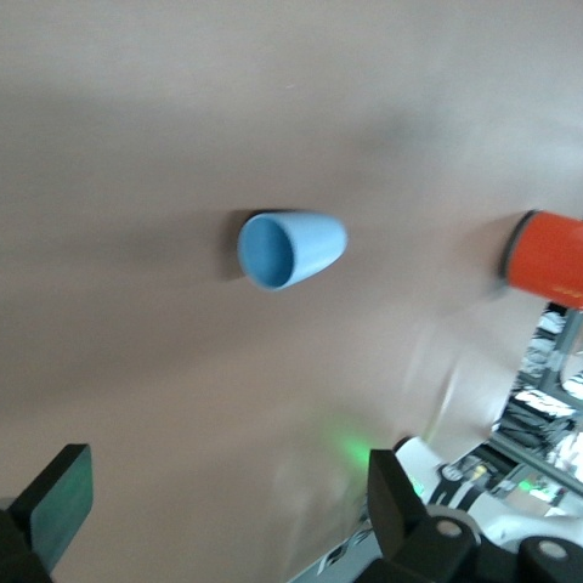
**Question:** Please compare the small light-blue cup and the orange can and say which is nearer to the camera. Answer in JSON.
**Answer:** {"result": "small light-blue cup"}

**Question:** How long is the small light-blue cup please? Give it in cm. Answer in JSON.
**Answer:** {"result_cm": 11.8}

